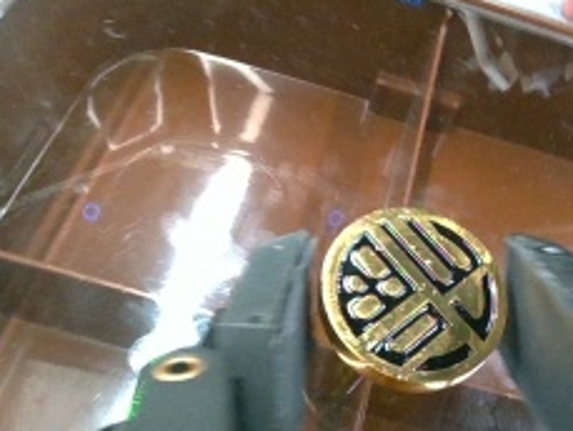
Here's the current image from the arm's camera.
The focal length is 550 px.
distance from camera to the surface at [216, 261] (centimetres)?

18.7 centimetres

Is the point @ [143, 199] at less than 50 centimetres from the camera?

yes

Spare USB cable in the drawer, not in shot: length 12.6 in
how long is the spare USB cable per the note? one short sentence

The spare USB cable is 12.6 in long.

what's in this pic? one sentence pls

A wrist-camera view of two dark gripper fingers on either side of a round gold piece with a black pattern, with glossy clear plastic and a brown surface behind it.

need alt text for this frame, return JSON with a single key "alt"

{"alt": "Round gold and black patterned object between two dark gripper fingers, above a brown surface with clear, shiny plastic"}

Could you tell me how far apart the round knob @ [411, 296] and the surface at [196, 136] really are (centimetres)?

14.0 centimetres

